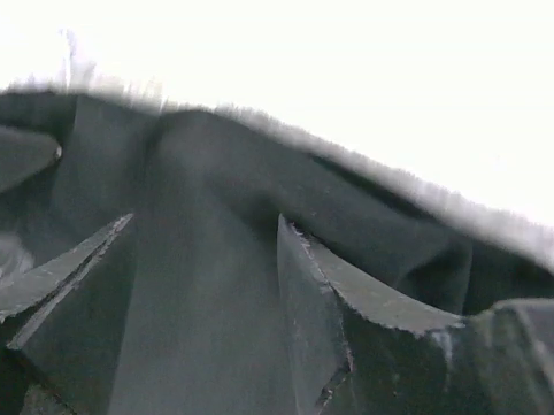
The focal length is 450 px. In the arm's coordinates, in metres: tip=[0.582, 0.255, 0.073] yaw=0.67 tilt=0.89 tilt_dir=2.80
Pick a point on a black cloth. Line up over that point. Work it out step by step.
Black cloth: pixel (206, 183)
Going straight down, the gripper lands at: (262, 202)
Gap right in the image ≈ -0.026 m
Gap up in the image ≈ 0.005 m
Image right, in the arm's axes = (cos(yaw), sin(yaw)) = (cos(0.67), sin(0.67)) = (0.784, 0.621)
Image up, in the arm's axes = (-sin(yaw), cos(yaw)) = (-0.621, 0.784)
Move = gap right * image right + gap up * image up = -0.026 * (0.784, 0.621) + 0.005 * (-0.621, 0.784) = (-0.023, -0.012) m
Goal = tip + move = (0.582, 0.255) + (-0.023, -0.012) = (0.559, 0.243) m
Length of the move = sqrt((-0.023)^2 + (-0.012)^2) = 0.026 m
Lined up already (within 0.02 m)? 0.026 >= 0.02, so no
